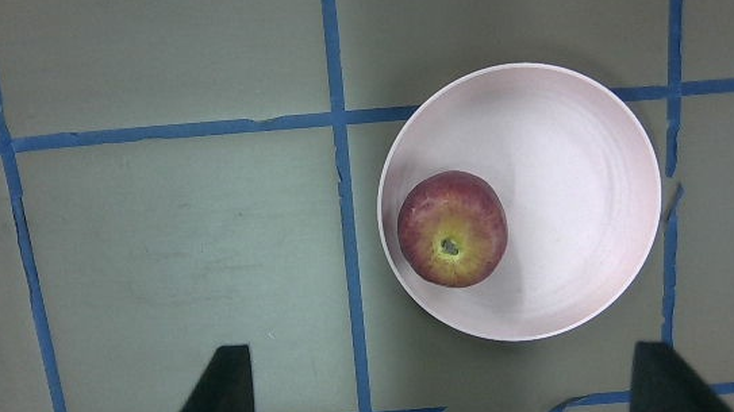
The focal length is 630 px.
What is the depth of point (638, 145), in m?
0.43
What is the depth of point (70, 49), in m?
0.43
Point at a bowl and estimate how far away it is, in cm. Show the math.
Location: (565, 156)
Opposite edges: (377, 201), (660, 201)
Size in the image = 660 - 377 = 283 px
True size ≈ 19.7 cm
Depth = focal length * true size / size in the image = 630 * 19.7 / 283 = 43.9 cm
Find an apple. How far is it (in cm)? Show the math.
Location: (452, 223)
Opposite edges: (452, 170), (452, 287)
Size in the image = 287 - 170 = 117 px
True size ≈ 7.5 cm
Depth = focal length * true size / size in the image = 630 * 7.5 / 117 = 40.4 cm
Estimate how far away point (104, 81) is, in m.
0.44
